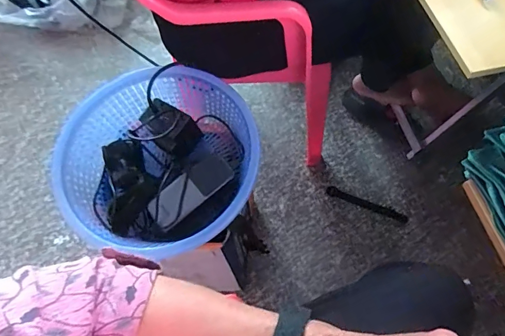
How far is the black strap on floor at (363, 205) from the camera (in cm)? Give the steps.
Edge pixels: (325, 188), (408, 220)
Actual span ≈ 21.6 cm
Apparent span = √((408 - 325)² + (220 - 188)²) = 89 px
Focal length ≈ 400 px
Depth = focal length × actual span / apparent span = 400 × 21.6 / 89 = 97.1 cm
